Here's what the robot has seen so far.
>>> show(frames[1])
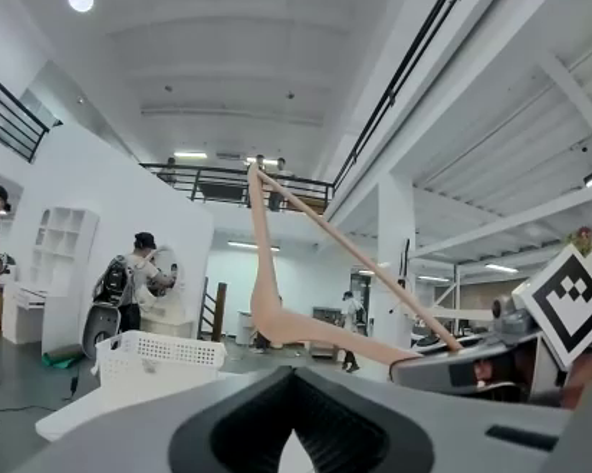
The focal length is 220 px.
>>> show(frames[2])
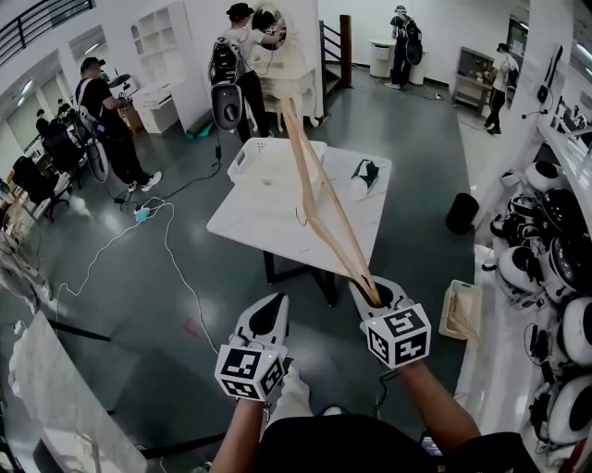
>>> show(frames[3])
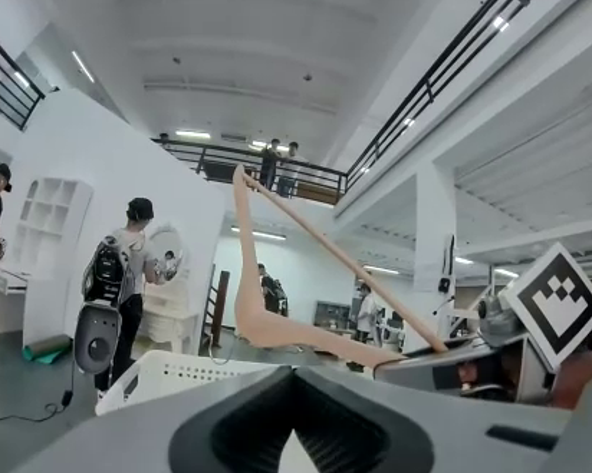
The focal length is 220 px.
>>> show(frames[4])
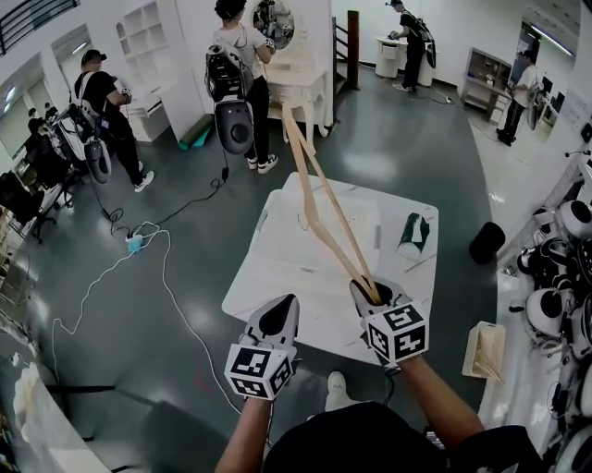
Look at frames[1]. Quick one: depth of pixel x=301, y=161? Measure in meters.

Around 7.42 meters.

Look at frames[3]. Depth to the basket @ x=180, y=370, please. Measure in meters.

Around 0.38 meters.

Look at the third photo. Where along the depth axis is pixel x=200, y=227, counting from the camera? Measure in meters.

Around 2.21 meters.

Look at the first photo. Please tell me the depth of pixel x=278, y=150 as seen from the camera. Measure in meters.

Around 6.98 meters.

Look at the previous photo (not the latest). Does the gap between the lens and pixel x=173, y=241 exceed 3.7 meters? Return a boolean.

False

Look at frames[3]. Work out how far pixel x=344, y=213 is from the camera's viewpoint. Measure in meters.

Around 3.71 meters.

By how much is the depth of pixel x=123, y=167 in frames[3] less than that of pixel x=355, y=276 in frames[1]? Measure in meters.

3.36 meters.

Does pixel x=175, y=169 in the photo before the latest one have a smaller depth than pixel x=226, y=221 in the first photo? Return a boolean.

True

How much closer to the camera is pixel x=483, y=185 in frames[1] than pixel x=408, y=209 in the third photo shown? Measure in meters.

1.08 meters.

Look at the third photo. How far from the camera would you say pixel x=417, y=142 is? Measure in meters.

Around 1.90 meters.

